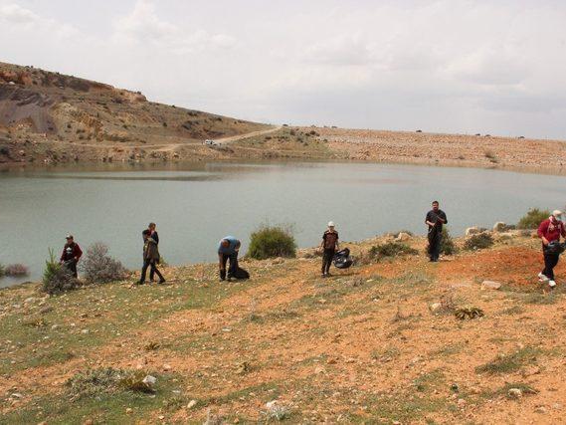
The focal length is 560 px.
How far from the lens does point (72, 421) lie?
24.7 feet

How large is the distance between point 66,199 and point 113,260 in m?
27.0

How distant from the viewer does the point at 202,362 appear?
32.0 ft

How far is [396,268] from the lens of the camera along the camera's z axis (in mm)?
15855

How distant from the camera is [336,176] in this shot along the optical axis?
68710 mm

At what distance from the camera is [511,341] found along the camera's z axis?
345 inches

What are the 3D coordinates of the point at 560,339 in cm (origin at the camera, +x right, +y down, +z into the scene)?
(427, 196, 858)

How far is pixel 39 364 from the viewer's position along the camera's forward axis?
10364 millimetres

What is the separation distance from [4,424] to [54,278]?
9565mm

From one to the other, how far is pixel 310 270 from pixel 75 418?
10.5 meters

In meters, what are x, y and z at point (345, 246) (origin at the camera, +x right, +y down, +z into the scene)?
(2.56, 1.38, 22.84)

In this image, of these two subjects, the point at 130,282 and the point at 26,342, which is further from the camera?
the point at 130,282

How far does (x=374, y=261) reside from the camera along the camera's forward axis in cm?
1745

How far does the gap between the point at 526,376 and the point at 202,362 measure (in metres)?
5.22

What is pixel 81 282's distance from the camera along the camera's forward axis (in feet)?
57.5

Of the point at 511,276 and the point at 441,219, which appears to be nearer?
the point at 511,276

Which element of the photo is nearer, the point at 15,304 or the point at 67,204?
the point at 15,304

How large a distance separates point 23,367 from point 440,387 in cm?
742

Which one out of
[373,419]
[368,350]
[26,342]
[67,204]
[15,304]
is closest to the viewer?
[373,419]

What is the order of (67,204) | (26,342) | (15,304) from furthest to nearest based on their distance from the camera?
1. (67,204)
2. (15,304)
3. (26,342)

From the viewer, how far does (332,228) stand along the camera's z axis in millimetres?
15578

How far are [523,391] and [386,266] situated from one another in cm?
947

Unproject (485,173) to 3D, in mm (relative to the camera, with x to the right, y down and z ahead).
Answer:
(28923, -5525, 79509)
